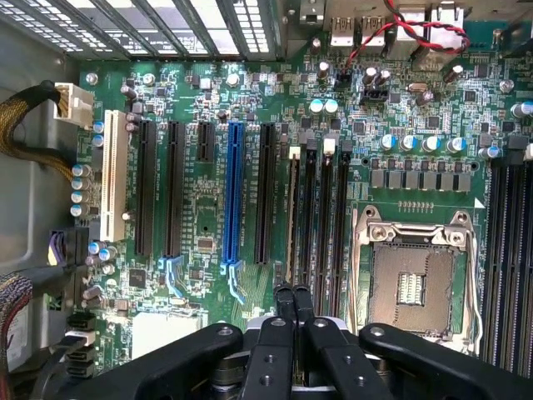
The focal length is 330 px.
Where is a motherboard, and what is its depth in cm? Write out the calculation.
Location: (304, 171)
Opposite edges: (73, 207), (492, 187)
Apparent size = √((492 - 73)² + (207 - 187)²) = 419 px
True size ≈ 27.1 cm
Distance = focal length · true size / apparent size = 330 · 27.1 / 419 = 21.3 cm
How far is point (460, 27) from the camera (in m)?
0.173
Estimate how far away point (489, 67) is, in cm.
20.0
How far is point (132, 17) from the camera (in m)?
0.171
